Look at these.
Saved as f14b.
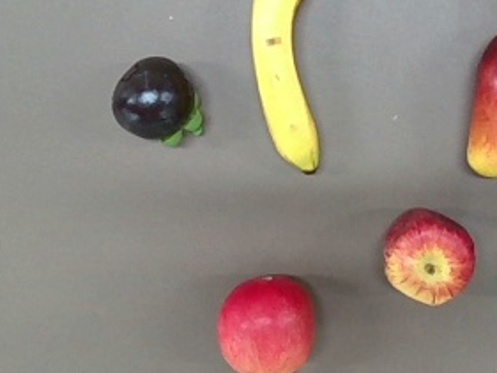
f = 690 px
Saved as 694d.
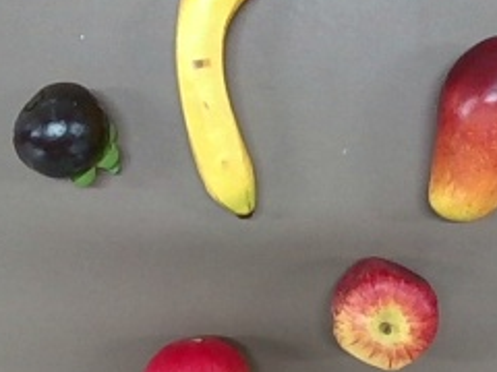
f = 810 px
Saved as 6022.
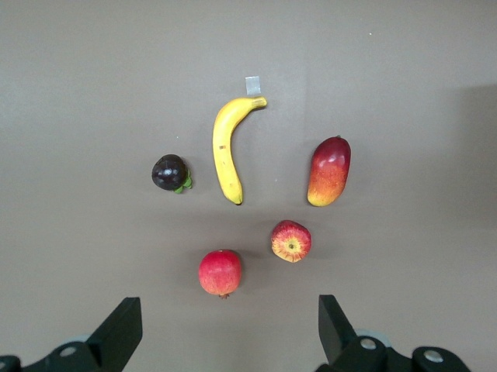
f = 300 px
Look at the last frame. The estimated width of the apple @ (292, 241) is sixty-nine millimetres.
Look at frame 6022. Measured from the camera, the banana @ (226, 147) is five hundred one millimetres away.
